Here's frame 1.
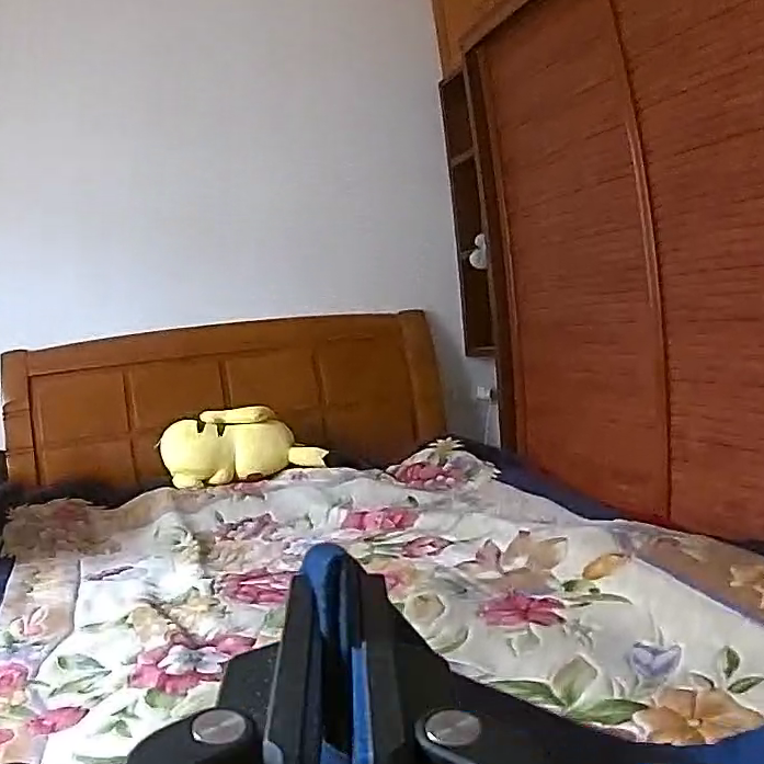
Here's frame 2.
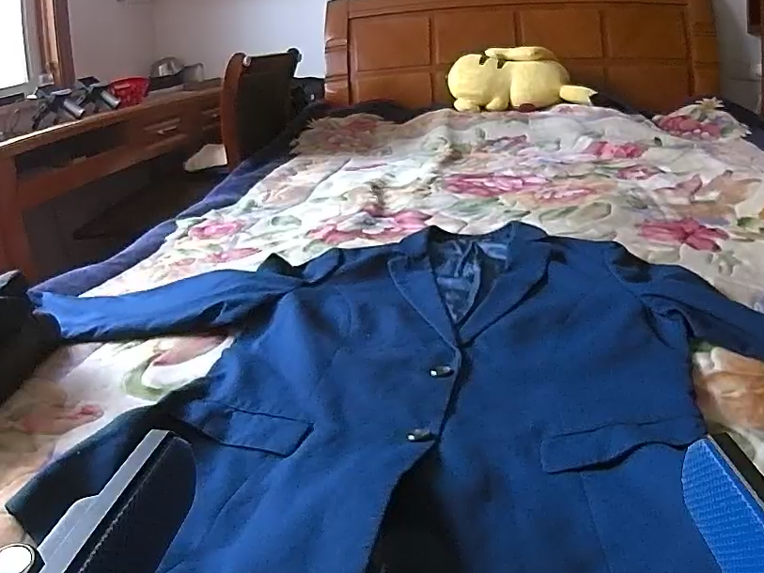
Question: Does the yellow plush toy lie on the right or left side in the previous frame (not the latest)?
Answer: left

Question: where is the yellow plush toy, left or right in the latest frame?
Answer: right

